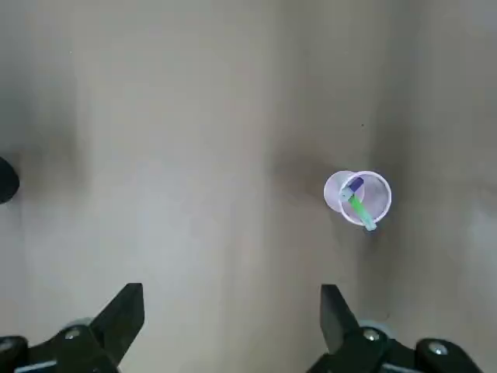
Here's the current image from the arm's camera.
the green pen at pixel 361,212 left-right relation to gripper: right
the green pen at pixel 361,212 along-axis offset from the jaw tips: 0.344 m
